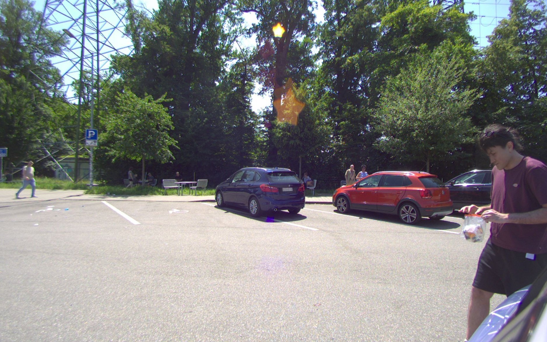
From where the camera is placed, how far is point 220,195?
37.7 ft

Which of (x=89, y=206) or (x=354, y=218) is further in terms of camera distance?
(x=89, y=206)

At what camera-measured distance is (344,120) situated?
27.4m

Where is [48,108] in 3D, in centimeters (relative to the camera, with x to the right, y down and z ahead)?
(-3726, -990, 4724)

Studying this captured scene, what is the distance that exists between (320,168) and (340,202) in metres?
15.9

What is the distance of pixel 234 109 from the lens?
26.2m

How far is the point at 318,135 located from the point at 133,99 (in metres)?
11.4

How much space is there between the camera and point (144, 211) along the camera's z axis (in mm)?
10134

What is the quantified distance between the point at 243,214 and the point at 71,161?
36871mm

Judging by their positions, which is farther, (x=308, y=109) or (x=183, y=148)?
(x=183, y=148)

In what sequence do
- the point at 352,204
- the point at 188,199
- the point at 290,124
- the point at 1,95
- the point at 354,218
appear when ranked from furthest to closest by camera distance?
the point at 1,95 > the point at 290,124 > the point at 188,199 > the point at 352,204 > the point at 354,218

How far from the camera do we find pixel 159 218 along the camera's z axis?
8.65 meters

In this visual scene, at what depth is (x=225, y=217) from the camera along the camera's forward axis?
890 centimetres

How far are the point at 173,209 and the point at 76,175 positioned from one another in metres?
33.5

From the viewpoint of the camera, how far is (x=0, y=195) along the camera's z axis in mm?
14758

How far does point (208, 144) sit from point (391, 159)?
1604cm

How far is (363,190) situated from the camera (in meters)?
9.69

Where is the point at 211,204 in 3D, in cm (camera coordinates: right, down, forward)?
(-260, 136, 1209)

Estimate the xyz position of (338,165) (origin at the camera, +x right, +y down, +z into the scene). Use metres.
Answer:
(5.67, -0.50, 25.43)

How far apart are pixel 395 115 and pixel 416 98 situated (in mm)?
2091

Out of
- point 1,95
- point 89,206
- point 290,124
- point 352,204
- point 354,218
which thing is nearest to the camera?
point 354,218

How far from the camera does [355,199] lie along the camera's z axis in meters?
9.93
